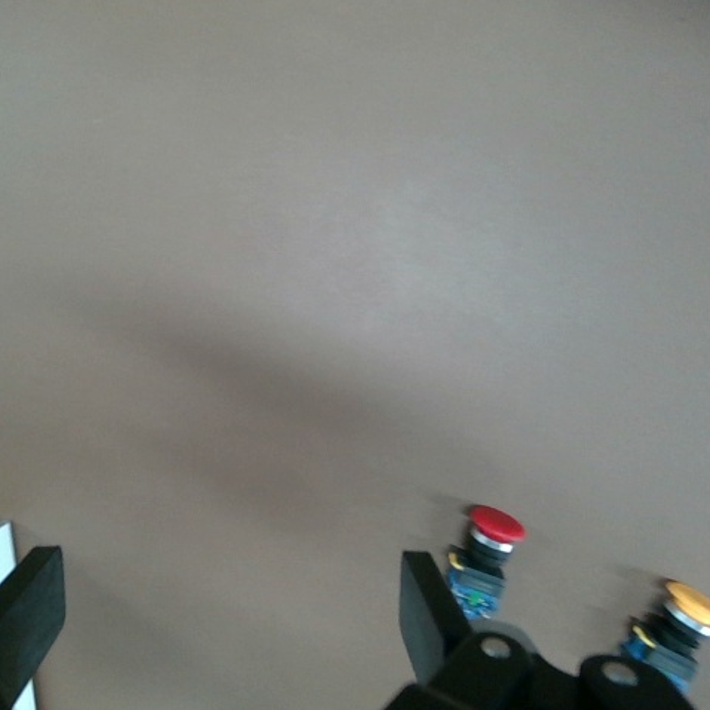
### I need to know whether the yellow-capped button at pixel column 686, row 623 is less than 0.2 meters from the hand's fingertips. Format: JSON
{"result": false}

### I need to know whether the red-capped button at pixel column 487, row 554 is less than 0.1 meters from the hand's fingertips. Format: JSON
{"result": false}

